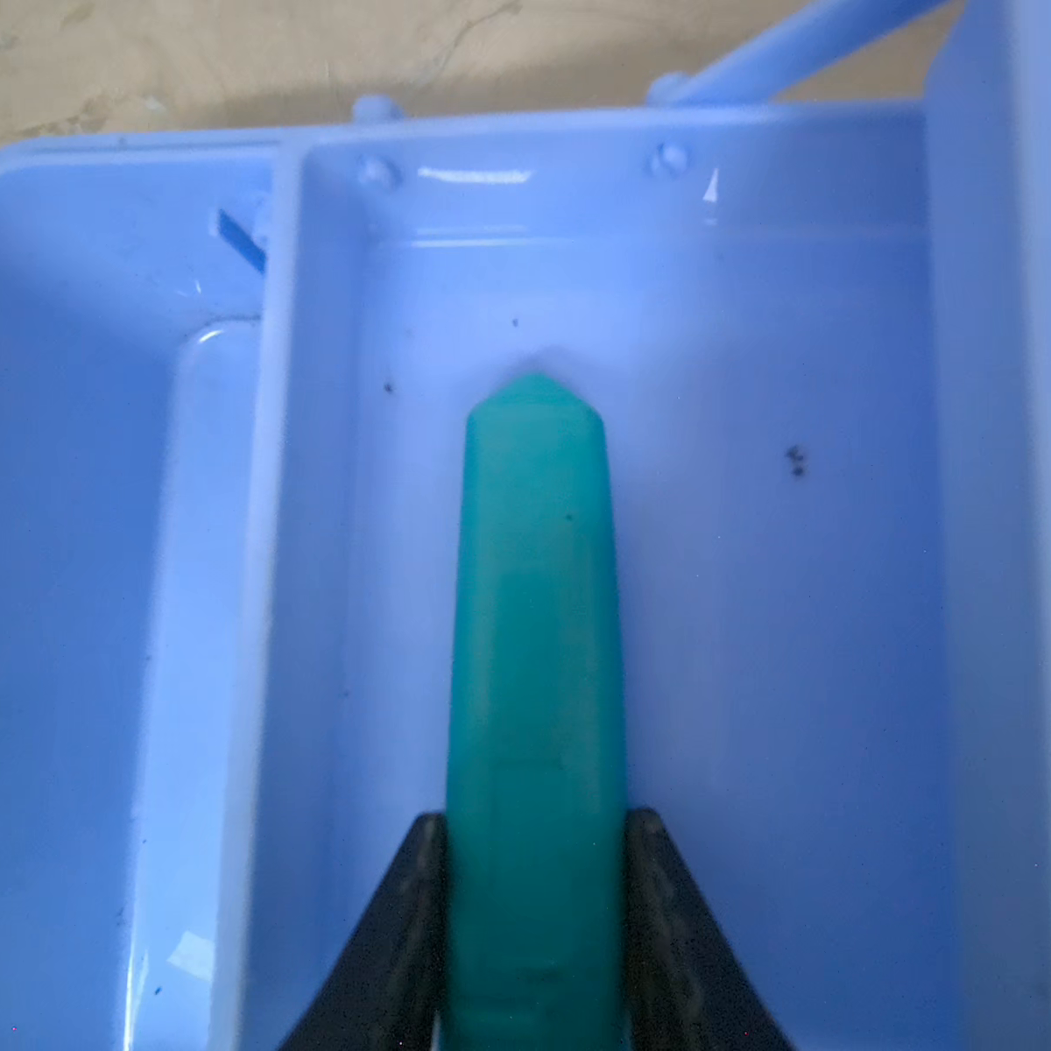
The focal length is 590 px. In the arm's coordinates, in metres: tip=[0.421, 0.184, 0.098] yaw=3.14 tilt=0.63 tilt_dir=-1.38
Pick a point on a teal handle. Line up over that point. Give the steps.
Teal handle: pixel (535, 790)
Where the gripper would land: (528, 857)
Error right in the picture ≈ 0.003 m
Error up in the picture ≈ 0.012 m
Picture right, in the arm's axes = (cos(yaw), sin(yaw)) = (cos(3.14), sin(3.14)) = (-1.000, 0.002)
Picture up, in the arm's axes = (-sin(yaw), cos(yaw)) = (-0.002, -1.000)
Move = error right × picture right + error up × picture up = 0.003 × (-1.000, 0.002) + 0.012 × (-0.002, -1.000) = (-0.003, -0.012) m
Target = tip + move = (0.421, 0.184) + (-0.003, -0.012) = (0.418, 0.172) m
Length of the move = √((-0.003)² + (-0.012)²) = 0.012 m
Lined up already (within 0.02 m)? 0.012 < 0.02, so yes
